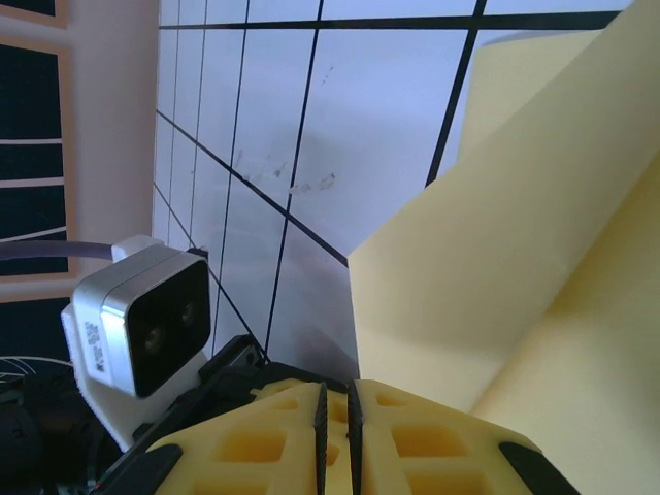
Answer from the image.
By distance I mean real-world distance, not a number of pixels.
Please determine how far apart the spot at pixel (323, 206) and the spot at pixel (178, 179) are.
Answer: roughly 30.5 cm
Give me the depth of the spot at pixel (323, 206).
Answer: 20.5 cm or so.
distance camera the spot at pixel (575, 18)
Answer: 10.1 cm from the camera.
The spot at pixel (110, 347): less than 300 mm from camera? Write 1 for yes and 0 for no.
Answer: 1
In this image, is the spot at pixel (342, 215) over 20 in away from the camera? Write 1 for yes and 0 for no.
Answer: 0
